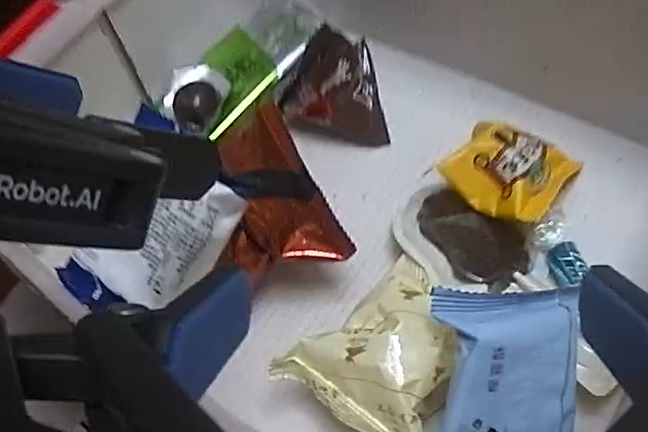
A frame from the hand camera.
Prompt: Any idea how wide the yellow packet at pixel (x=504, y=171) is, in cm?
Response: around 4.3 cm

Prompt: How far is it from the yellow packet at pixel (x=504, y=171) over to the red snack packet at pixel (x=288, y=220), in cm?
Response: around 9.0 cm

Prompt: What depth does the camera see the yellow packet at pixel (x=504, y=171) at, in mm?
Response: around 276 mm

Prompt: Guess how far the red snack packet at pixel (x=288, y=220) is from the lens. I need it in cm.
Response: around 26.2 cm

